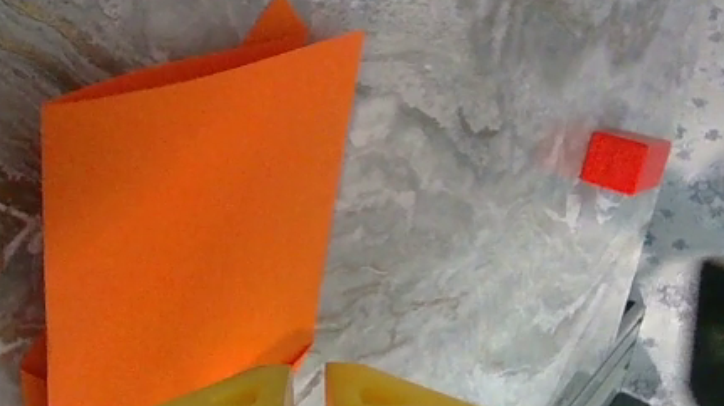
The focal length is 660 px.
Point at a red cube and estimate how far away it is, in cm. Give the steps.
Location: (627, 160)
Opposite edges: (616, 194), (631, 134)
Size in the image = √((631 - 616)² + (194 - 134)²) = 62 px
Physical size ≈ 3.4 cm
Depth = focal length × physical size / size in the image = 660 × 3.4 / 62 = 36.2 cm
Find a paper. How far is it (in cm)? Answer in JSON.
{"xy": [187, 234], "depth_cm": 14.2}
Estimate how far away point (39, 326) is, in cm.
13.1
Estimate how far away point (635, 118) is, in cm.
43.2
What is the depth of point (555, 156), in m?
0.335
